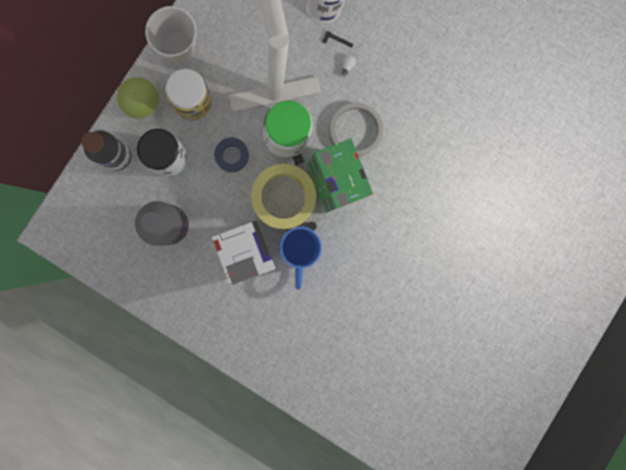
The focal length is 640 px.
### In this picture, how far from the camera is the jar near (188, 94)? Roughly is fine. Tell me briefly.
The camera is 100 centimeters from the jar near (188, 94).

### What distance separates the box near (339, 175) from the camera? Roughly is fine. Tell me briefly.
The box near (339, 175) sits about 96 centimeters away.

### Compare the bottle near (105, 150) with the surface at (62, 133): which one is closer to the camera? Tell me briefly.
Looks like the bottle near (105, 150).

### So how far away from us is the mug near (300, 250) in this picture? Roughly is fine. Tell me briefly.
112 centimeters from the camera.

### what is distance of the surface at (376, 143) to the camera
Roughly is fine. Tell me briefly.
It's about 111 centimeters away.

### Say how far the mug near (300, 250) is from the bottle near (105, 150). Roughly is fine. Tell me briefly.
That's roughly 37 centimeters.

### How far from the camera would you say the surface at (157, 217) is? Roughly is fine. Tell me briefly.
Estimated at 92 centimeters.

